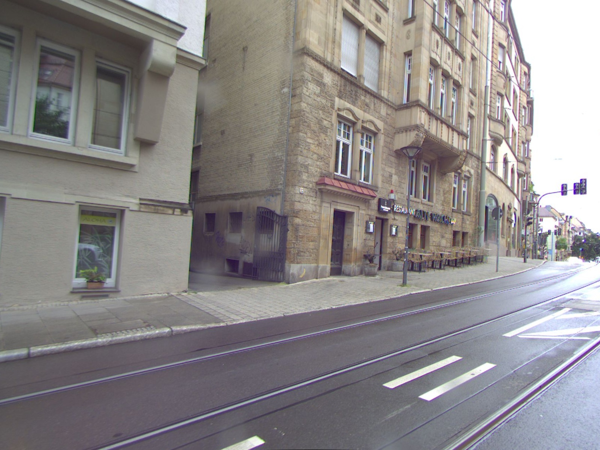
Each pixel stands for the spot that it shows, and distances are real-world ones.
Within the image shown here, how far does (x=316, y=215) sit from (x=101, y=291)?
648 centimetres

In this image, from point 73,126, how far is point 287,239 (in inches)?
239

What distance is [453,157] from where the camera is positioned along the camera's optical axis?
18136 mm

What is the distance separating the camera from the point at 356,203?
44.7 feet

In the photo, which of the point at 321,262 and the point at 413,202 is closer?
the point at 321,262

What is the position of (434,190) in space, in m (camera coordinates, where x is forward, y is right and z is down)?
(18.48, 6.85, -1.69)

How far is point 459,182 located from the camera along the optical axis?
20.9m

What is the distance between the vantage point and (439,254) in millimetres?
19039

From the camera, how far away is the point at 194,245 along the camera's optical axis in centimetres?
1606

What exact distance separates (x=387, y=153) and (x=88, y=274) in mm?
11484

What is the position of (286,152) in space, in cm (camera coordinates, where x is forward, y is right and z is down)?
(1166, -41, -219)

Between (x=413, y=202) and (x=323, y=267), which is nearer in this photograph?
(x=323, y=267)

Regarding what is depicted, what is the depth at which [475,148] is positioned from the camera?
22.5 metres

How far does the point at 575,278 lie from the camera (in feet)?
43.3

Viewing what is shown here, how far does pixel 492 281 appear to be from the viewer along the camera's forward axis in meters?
12.2

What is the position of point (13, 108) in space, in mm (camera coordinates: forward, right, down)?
(7129, -5329, -2082)

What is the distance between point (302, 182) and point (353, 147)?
3291 millimetres

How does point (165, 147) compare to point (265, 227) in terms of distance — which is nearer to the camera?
point (165, 147)

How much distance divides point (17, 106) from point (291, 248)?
713cm

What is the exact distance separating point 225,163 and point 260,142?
2.34 metres

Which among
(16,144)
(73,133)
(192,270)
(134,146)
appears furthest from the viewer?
(192,270)

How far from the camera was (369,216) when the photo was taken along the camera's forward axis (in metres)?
14.3

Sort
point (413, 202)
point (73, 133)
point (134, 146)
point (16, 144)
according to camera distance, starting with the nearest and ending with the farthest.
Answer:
1. point (16, 144)
2. point (73, 133)
3. point (134, 146)
4. point (413, 202)
